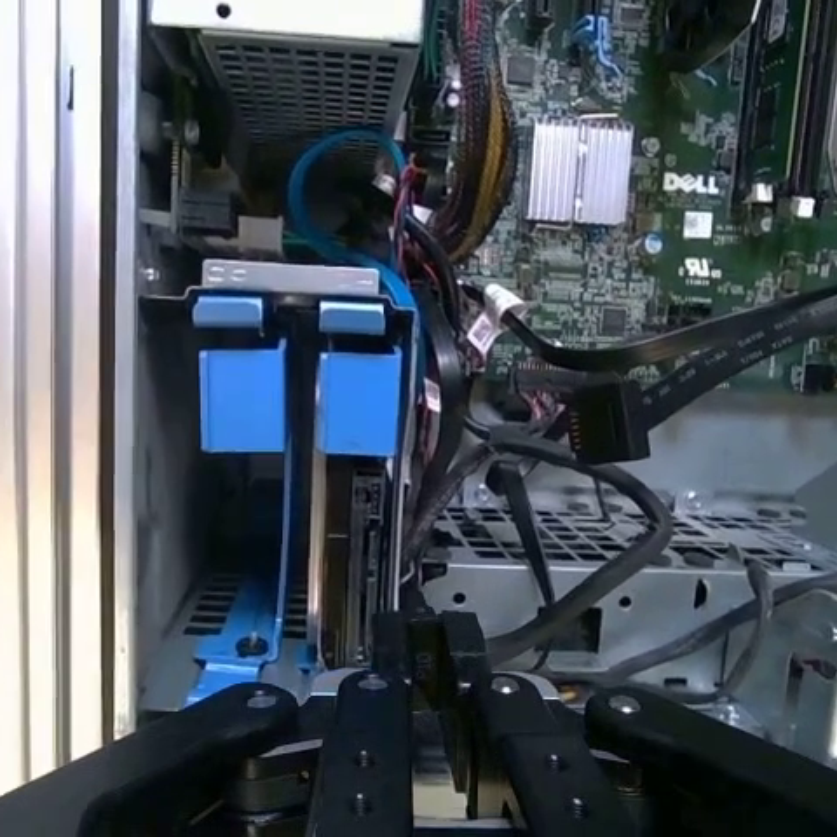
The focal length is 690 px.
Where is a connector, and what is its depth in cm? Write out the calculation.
Pixel: (607, 431)
Edge pixels: (603, 380), (611, 463)
Apparent size = sqrt((611 - 603)**2 + (463 - 380)**2) = 83 px
True size ~ 1.5 cm
Depth = focal length * true size / apparent size = 690 * 1.5 / 83 = 12.5 cm
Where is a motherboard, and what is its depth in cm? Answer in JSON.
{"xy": [708, 243], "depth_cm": 31.2}
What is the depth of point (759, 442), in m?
0.34
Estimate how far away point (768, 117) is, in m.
0.29
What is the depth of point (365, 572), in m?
0.19
